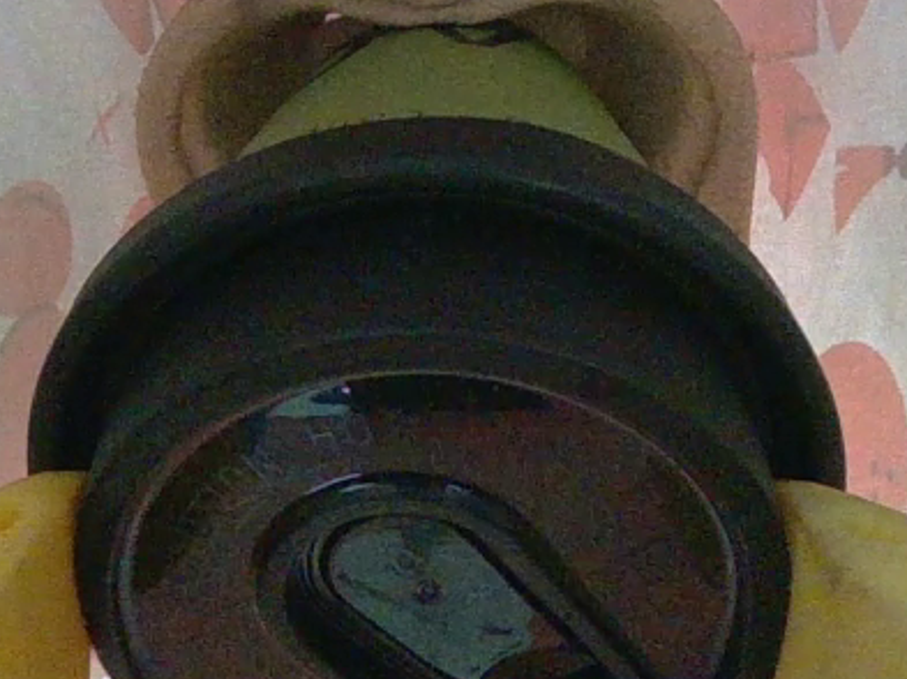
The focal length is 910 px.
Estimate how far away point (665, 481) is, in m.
0.079
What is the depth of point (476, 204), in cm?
8.4
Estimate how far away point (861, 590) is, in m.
0.071
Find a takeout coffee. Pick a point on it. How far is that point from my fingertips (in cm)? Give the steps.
Where the fingertips would meet: at (433, 530), depth ≈ 9.4 cm
Takeout coffee: at (437, 437), depth ≈ 7.8 cm
Forward = object depth - fingertip depth = 7.8 - 9.4 = -1.6 cm
Right of the fingertips ≈ 0.0 cm
Down from the fingertips ≈ -1.4 cm
Distance = √(forward² + right² + down²) = √((-1.6)² + 0.0² + (-1.4)²) = 2.1 cm
